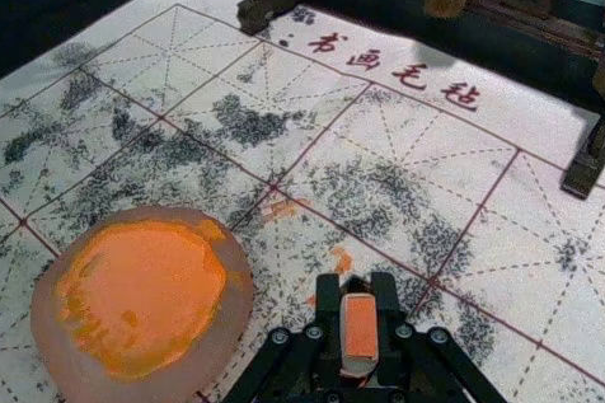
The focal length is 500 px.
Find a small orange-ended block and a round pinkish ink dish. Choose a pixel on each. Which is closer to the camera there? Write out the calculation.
Small orange-ended block: pixel (361, 328), depth: about 13.8 cm
Round pinkish ink dish: pixel (216, 340), depth: about 20.7 cm
Comparison: 13.8 < 20.7
Answer: small orange-ended block
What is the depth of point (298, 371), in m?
0.122
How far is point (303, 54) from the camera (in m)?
0.359
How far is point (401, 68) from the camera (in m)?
0.336
